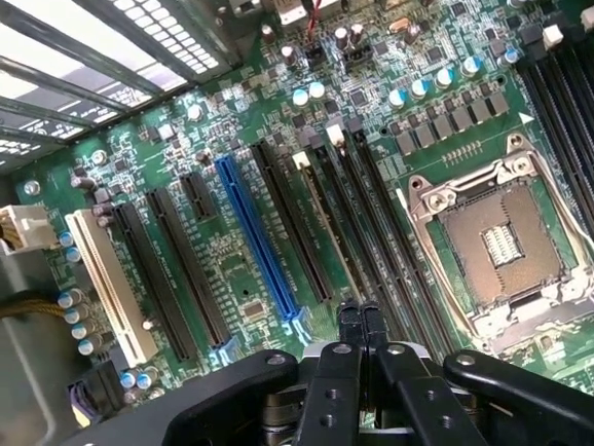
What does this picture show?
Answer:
A black gripper reaches over a green computer motherboard with several long slots and a square CPU socket, mounted in a metal case.
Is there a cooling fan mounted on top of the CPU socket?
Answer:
No, it is uncovered.
To grasp the open CPU socket @ x=502, y=244, what opening width is needed?
Answer:
3 in
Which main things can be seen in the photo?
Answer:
Motherboard, expansion slots, memory slots, CPU socket, capacitors, metal case, black gripper
